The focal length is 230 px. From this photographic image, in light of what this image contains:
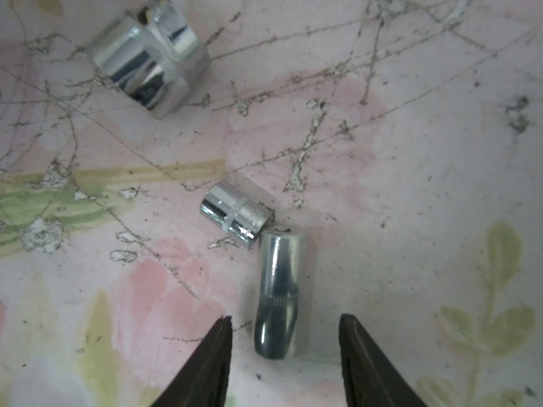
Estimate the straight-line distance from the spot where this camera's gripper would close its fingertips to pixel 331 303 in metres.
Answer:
0.023

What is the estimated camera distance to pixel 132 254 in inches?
4.71

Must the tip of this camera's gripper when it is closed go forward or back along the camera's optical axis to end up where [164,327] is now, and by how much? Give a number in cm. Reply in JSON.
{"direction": "forward", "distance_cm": 2.3}

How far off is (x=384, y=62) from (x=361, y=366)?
104mm

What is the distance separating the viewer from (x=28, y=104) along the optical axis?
12.5 cm

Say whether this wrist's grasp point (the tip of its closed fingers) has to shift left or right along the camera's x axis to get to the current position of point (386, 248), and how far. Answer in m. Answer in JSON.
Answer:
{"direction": "right", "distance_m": 0.044}

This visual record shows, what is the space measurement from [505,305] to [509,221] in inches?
1.26

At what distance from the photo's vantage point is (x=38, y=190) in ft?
0.419

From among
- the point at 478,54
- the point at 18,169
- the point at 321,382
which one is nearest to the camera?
the point at 478,54

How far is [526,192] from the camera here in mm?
84

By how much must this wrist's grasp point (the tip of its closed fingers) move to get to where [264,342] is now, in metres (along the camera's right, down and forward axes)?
(-0.009, 0.002, -0.004)

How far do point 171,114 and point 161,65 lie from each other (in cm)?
3.0

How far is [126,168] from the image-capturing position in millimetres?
117

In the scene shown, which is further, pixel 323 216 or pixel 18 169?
pixel 18 169

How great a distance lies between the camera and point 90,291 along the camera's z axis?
12.6 centimetres

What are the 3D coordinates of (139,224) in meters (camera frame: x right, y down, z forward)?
(-0.065, 0.010, 0.118)

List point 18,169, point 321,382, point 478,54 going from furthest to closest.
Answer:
1. point 18,169
2. point 321,382
3. point 478,54

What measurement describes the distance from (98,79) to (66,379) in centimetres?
15.0

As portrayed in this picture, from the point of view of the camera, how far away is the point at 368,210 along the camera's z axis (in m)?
0.096

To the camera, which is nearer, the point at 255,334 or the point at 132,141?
the point at 255,334

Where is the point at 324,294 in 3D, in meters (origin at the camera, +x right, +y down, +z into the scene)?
(0.024, 0.038, 0.102)

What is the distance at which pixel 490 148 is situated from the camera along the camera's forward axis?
0.085 metres

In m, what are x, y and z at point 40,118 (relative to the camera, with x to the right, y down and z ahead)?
(-0.119, -0.041, 0.124)

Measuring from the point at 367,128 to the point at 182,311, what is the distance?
0.388ft

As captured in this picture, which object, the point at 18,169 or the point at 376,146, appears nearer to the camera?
the point at 376,146

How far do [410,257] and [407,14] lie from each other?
9.3 cm

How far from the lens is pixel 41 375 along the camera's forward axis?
136 millimetres
